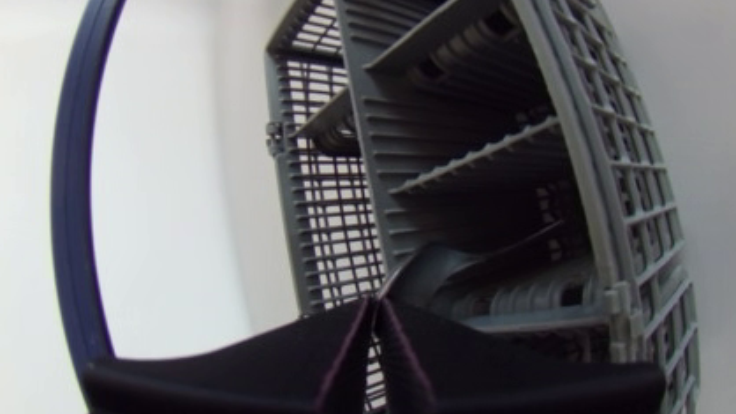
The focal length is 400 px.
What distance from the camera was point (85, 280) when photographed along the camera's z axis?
0.246ft

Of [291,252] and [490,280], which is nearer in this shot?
[490,280]

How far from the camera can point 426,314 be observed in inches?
3.46

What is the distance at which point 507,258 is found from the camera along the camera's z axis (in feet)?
0.528

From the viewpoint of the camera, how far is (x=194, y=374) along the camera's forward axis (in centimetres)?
4.3

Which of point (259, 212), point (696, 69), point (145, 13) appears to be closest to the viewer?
point (696, 69)

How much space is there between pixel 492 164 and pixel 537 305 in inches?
1.79

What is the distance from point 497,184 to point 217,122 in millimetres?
678

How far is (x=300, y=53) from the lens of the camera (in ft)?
0.706

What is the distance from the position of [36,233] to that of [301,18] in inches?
22.97

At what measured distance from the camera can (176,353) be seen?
54.8 centimetres

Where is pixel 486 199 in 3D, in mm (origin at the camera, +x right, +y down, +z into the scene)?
(50, -3, 164)

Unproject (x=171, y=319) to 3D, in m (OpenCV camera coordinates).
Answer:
(-0.312, 0.180, 0.563)

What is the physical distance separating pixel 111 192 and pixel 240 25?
0.359 m

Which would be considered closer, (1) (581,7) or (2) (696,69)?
(1) (581,7)

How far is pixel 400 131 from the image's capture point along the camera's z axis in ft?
0.487

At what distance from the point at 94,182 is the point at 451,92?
63.1 centimetres

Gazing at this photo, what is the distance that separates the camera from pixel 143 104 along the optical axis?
0.646m

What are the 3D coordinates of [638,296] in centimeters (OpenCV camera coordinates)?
(5.9, 2.0, 7.1)

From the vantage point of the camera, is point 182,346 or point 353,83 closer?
point 353,83

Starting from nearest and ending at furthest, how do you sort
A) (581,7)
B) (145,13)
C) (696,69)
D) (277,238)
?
(581,7) < (696,69) < (277,238) < (145,13)

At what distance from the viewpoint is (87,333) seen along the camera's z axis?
0.072 m

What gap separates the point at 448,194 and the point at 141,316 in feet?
1.877
